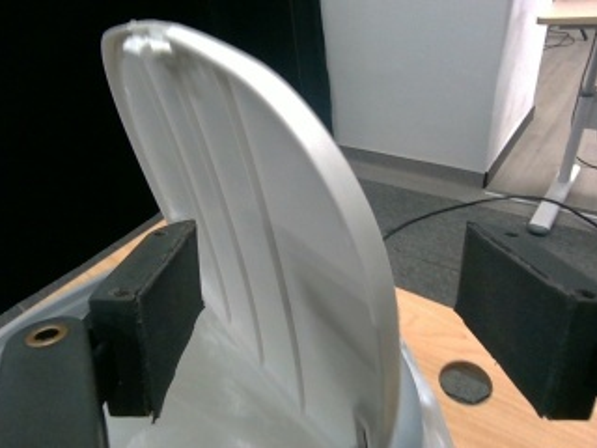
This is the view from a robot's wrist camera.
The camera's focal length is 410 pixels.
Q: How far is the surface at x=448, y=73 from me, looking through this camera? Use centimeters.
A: 155.5 centimeters, roughly.
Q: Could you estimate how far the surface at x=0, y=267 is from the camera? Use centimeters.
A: 112.9 centimeters, roughly.
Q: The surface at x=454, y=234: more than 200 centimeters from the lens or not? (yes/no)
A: No
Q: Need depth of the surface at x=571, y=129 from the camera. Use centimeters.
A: The camera is 151.9 centimeters from the surface at x=571, y=129.
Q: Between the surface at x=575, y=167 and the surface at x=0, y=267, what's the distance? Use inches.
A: About 83.3 inches, straight-line.
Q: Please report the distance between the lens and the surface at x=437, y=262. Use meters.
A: Looks like 1.406 meters.
